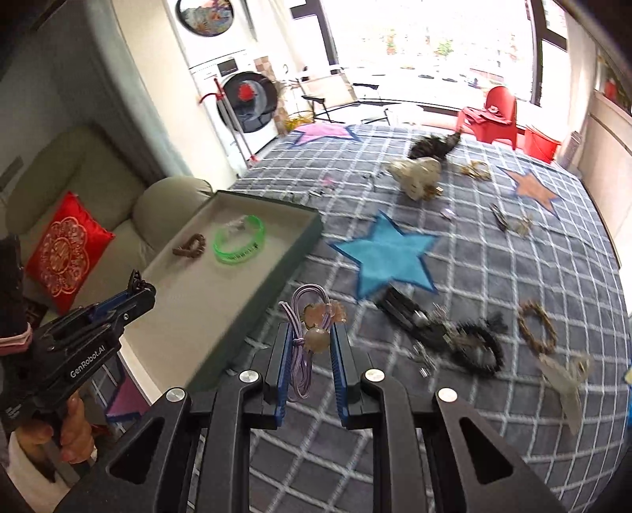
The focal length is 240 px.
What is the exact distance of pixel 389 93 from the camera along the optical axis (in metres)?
1.615

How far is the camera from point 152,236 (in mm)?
561

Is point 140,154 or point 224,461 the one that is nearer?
point 224,461

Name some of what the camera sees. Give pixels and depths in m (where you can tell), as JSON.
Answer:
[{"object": "purple hair tie", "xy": [301, 335]}, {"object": "checked bedspread", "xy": [493, 276], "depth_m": 0.217}]

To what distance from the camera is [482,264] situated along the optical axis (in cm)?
23.0

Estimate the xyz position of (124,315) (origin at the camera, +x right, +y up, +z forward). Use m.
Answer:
(-0.146, -0.036, 0.149)

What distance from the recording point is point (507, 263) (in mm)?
221

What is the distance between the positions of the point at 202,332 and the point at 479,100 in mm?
2315

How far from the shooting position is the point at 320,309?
0.436 ft

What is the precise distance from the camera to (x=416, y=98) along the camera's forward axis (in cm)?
154.8

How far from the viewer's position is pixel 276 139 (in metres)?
1.931

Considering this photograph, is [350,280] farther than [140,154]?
No

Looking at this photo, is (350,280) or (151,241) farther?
(151,241)

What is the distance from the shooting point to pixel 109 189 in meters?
0.759

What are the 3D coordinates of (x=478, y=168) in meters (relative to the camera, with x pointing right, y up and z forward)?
(0.300, 0.180, 0.326)

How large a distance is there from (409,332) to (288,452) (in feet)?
0.508

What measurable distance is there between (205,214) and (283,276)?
209mm

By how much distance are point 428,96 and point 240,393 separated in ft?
7.552
